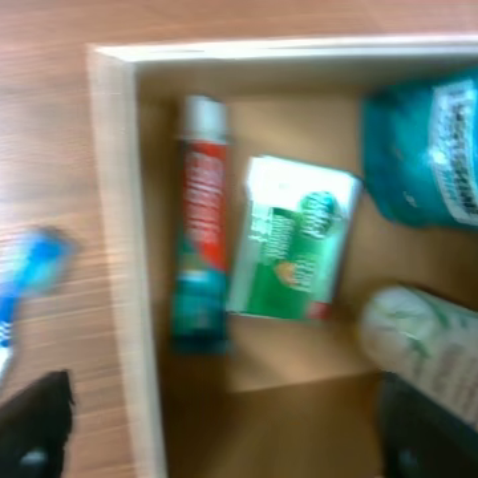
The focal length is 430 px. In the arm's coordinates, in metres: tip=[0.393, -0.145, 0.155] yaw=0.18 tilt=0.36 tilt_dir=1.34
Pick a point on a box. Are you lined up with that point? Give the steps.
Box: at (259, 412)
Where the gripper would land: (186, 265)
Offset right in the image ≈ 0.044 m
Offset up in the image ≈ -0.090 m
Image right, in the arm's axes = (cos(yaw), sin(yaw)) = (cos(0.18), sin(0.18)) = (0.984, 0.179)
Image up, in the arm's axes = (-sin(yaw), cos(yaw)) = (-0.179, 0.984)
Move = offset right · image right + offset up · image up = 0.044 · (0.984, 0.179) + (-0.090) · (-0.179, 0.984) = (0.059, -0.081) m
Target = tip + move = (0.393, -0.145) + (0.059, -0.081) = (0.452, -0.226) m
Length of the move = √(0.059² + (-0.081)²) = 0.100 m
Lined up (within 0.02 m)? 0.100 ≥ 0.02, so no
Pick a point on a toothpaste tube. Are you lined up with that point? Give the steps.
Toothpaste tube: at (201, 287)
Where the gripper would land: (186, 265)
Offset right in the image ≈ 0.008 m
Offset up in the image ≈ -0.013 m
Image right, in the arm's axes = (cos(yaw), sin(yaw)) = (cos(0.18), sin(0.18)) = (0.984, 0.179)
Image up, in the arm's axes = (-sin(yaw), cos(yaw)) = (-0.179, 0.984)
Move = offset right · image right + offset up · image up = 0.008 · (0.984, 0.179) + (-0.013) · (-0.179, 0.984) = (0.010, -0.011) m
Target = tip + move = (0.393, -0.145) + (0.010, -0.011) = (0.403, -0.156) m
Length of the move = √(0.010² + (-0.011)²) = 0.015 m
Lined up (within 0.02 m)? 0.015 < 0.02, so yes
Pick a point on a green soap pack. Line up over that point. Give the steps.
Green soap pack: at (300, 194)
Where the gripper would land: (186, 265)
Offset right in the image ≈ 0.061 m
Offset up in the image ≈ 0.041 m
Image right, in the arm's axes = (cos(yaw), sin(yaw)) = (cos(0.18), sin(0.18)) = (0.984, 0.179)
Image up, in the arm's axes = (-sin(yaw), cos(yaw)) = (-0.179, 0.984)
Move = offset right · image right + offset up · image up = 0.061 · (0.984, 0.179) + 0.041 · (-0.179, 0.984) = (0.053, 0.051) m
Target = tip + move = (0.393, -0.145) + (0.053, 0.051) = (0.446, -0.094) m
Length of the move = √(0.053² + 0.051²) = 0.074 m
Already lined up (within 0.02 m)? 0.074 ≥ 0.02, so no
